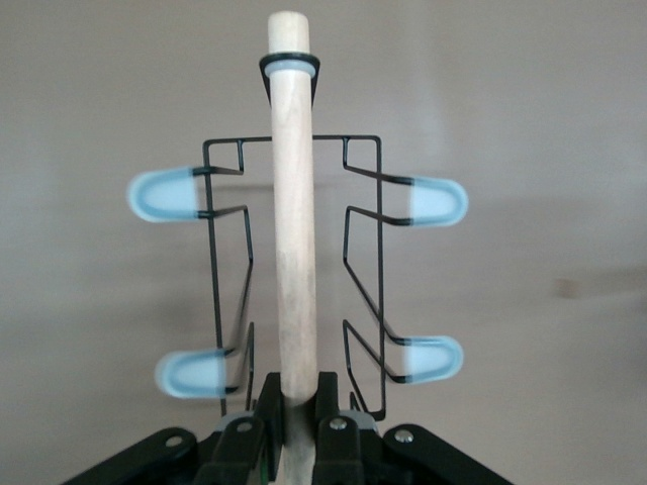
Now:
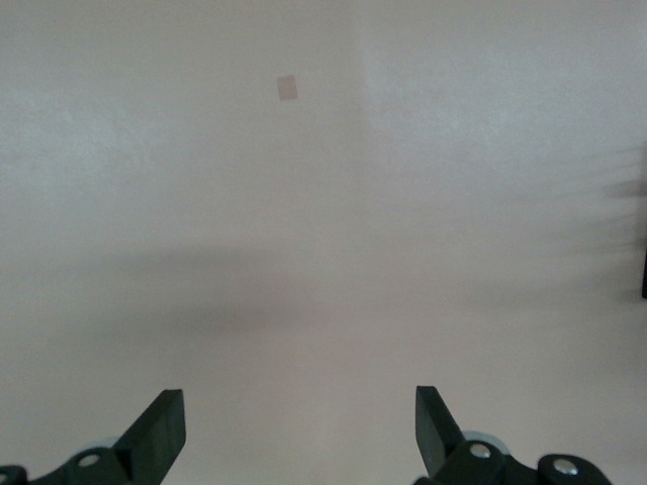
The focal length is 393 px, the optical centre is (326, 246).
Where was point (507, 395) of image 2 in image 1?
out of view
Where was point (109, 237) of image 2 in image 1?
out of view
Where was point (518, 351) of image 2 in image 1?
out of view
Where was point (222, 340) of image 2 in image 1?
out of view
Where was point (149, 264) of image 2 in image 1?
out of view
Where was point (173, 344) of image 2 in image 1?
out of view
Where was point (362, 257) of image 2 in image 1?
[67, 394]
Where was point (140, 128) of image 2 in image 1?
out of view
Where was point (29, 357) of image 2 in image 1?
out of view
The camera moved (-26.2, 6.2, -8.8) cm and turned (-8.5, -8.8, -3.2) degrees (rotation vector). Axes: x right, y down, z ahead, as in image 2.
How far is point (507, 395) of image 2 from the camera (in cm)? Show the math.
Match in image 1: out of view, so can't triangulate
Depth by eye ≈ 58.5 cm
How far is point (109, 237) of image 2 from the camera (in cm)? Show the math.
Match in image 1: out of view, so can't triangulate
Depth by eye ≈ 54.6 cm
